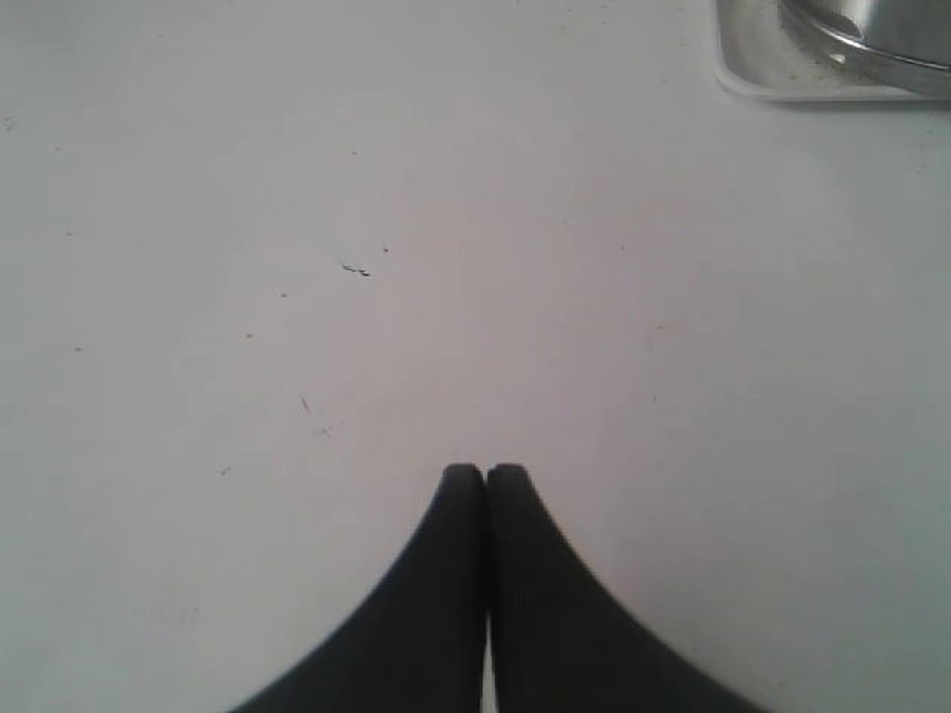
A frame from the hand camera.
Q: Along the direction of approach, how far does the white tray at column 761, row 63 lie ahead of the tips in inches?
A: 12.2 in
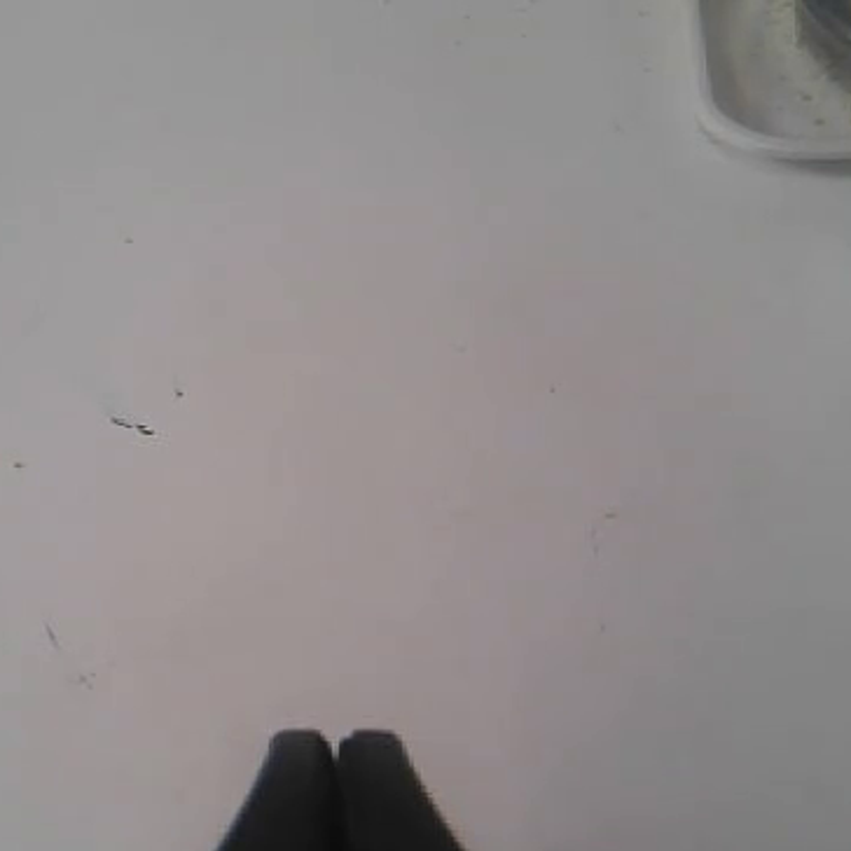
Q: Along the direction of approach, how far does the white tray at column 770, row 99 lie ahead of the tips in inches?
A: 12.2 in
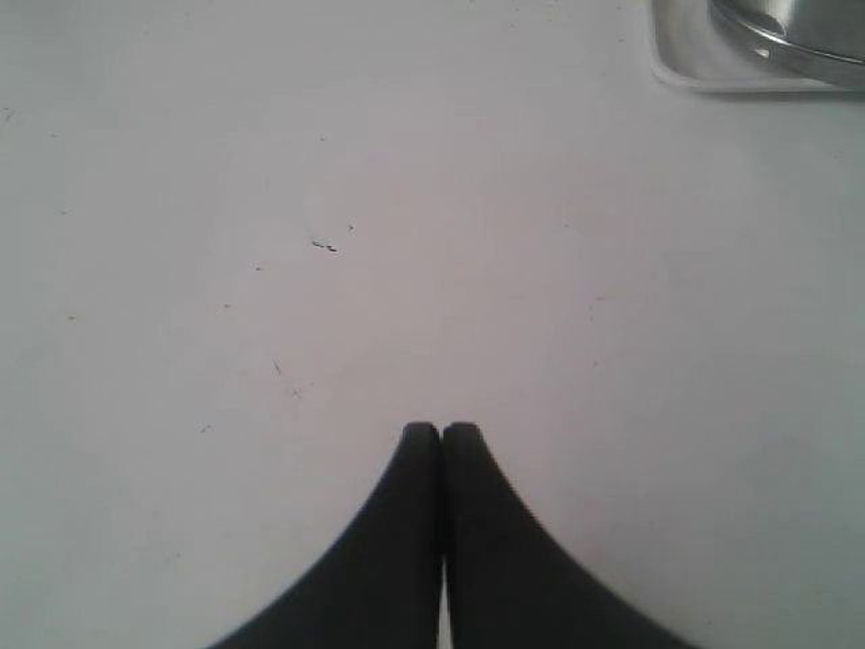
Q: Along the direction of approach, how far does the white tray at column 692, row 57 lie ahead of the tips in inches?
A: 12.2 in
